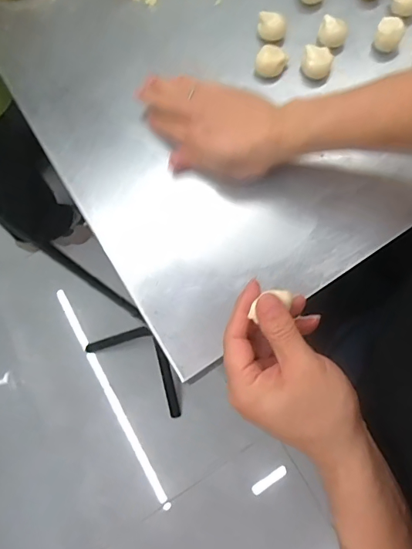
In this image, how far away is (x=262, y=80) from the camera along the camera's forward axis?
1.690 ft

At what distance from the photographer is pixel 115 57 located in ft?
1.812

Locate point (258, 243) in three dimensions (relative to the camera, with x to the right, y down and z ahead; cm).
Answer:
(5.6, -3.4, 45.3)

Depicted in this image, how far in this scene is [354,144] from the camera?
1.274 ft

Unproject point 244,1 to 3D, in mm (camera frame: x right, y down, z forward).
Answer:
(50, -353, 542)

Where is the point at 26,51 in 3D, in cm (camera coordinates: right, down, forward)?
(-22.5, -28.5, 56.4)

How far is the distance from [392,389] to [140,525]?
1171mm

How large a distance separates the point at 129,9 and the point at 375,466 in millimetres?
589

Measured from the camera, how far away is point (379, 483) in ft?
1.016

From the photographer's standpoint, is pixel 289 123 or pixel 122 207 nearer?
pixel 289 123

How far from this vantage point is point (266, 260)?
0.449 m

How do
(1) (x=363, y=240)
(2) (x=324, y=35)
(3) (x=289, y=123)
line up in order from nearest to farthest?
(3) (x=289, y=123) → (1) (x=363, y=240) → (2) (x=324, y=35)

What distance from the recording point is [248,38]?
20.94 inches

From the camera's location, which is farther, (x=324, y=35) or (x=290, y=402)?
(x=324, y=35)

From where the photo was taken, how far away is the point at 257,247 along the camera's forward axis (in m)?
0.452

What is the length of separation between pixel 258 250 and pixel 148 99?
208 mm

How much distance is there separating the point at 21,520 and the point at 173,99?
1249mm

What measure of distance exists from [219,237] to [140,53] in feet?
0.899

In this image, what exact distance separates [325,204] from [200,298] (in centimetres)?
16.8

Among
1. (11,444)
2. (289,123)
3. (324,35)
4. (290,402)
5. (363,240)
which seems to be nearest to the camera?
(290,402)

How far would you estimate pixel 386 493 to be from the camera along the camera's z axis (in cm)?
31.4

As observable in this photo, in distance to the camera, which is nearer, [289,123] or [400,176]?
[289,123]

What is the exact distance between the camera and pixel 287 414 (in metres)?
0.307
